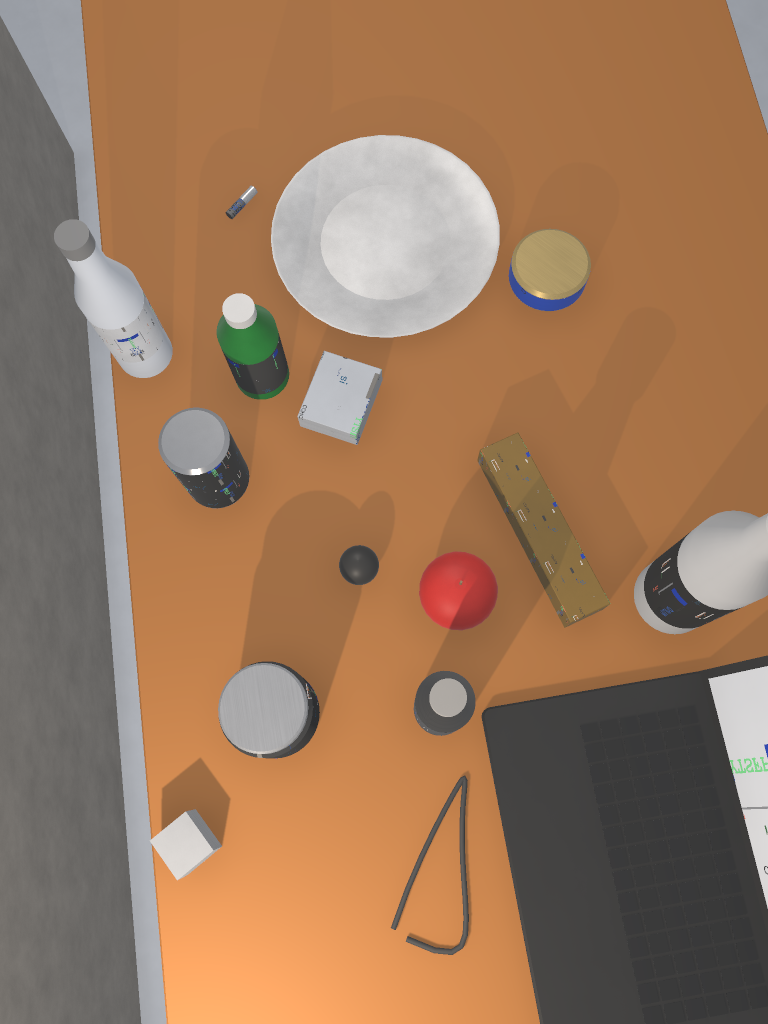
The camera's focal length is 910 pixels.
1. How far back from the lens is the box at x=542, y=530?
899 mm
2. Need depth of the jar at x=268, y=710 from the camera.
798 mm
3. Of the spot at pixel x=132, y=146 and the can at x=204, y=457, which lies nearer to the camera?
The can at x=204, y=457
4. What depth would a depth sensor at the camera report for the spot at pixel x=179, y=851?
822 mm
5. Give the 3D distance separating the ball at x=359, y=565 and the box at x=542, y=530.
183 mm
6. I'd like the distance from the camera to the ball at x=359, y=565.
890 mm
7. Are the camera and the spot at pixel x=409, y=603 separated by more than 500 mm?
Yes
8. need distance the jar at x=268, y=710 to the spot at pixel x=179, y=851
157 mm
